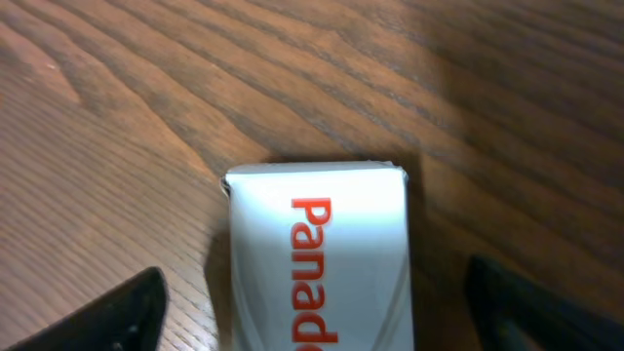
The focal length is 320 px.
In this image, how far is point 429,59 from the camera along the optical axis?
0.109 meters

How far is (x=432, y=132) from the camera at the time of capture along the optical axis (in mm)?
106

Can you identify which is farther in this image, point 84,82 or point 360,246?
point 84,82

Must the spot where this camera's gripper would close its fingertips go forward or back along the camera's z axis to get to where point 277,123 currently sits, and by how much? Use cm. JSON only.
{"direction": "forward", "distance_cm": 2.1}

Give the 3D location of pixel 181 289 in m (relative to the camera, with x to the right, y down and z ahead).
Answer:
(-0.046, 0.041, 0.114)

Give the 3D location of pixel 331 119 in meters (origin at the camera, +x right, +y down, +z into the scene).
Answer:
(0.008, -0.019, 0.112)

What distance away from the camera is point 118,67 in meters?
0.132

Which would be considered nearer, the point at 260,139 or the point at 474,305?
the point at 474,305

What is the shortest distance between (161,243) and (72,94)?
0.078 metres

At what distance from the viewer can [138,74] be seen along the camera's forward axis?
5.11 inches

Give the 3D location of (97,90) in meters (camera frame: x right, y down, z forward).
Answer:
(-0.089, -0.035, 0.132)

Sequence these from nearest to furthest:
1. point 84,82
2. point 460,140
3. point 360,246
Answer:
1. point 360,246
2. point 460,140
3. point 84,82

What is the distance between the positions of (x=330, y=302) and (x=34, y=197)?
0.132 meters

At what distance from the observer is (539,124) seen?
0.100 metres

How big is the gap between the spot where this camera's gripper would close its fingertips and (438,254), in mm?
43

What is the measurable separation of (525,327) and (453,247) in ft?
0.098

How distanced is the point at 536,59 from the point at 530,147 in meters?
0.030

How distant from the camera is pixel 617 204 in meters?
0.093

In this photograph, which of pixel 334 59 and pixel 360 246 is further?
pixel 334 59

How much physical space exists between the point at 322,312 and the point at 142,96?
109 mm

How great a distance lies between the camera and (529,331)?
71 millimetres

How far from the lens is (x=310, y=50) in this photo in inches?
4.63

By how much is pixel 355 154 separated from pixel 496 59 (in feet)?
0.187

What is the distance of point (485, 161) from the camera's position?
4.00 inches

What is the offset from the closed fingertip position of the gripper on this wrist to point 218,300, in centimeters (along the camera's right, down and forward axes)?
(-3.2, 1.0, 1.6)

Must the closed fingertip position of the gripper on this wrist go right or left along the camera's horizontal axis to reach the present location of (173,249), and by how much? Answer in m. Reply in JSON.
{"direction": "left", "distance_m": 0.050}

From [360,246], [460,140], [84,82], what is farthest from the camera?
[84,82]
